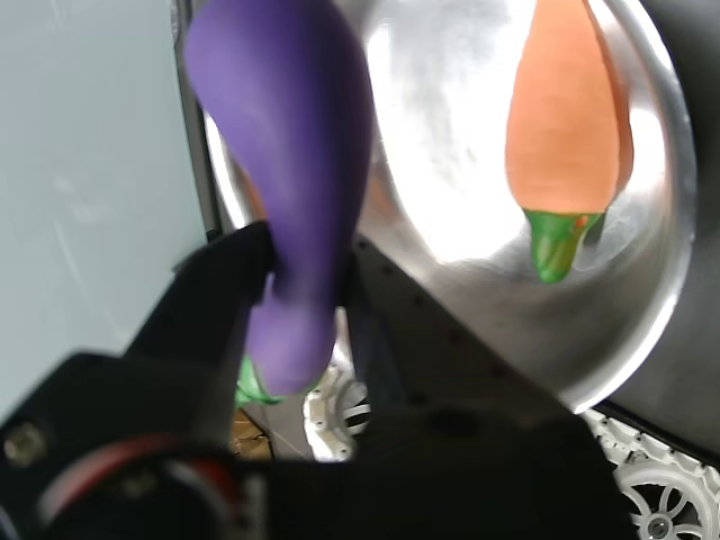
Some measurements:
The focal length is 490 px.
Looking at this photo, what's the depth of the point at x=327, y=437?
27.3 centimetres.
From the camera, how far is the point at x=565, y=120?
16.6 centimetres.
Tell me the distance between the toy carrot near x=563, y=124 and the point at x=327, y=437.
21.0 centimetres.
